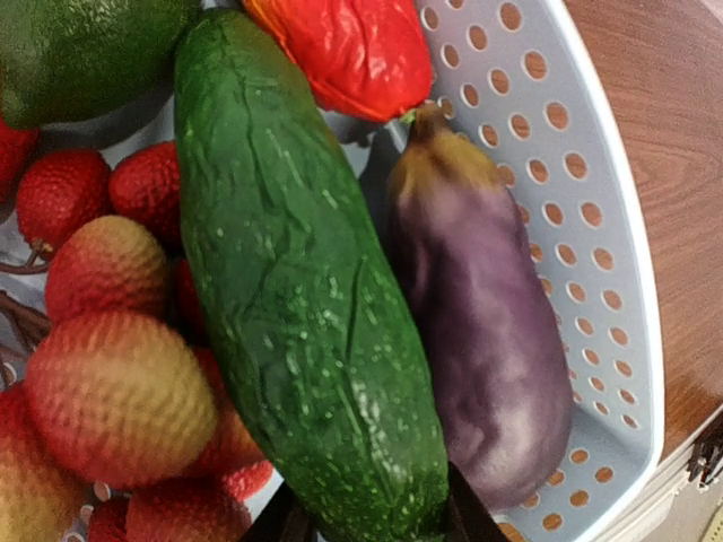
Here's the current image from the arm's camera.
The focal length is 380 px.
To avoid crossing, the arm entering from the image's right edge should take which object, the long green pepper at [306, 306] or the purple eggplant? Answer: the purple eggplant
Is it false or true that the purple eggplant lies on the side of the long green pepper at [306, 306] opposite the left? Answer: true
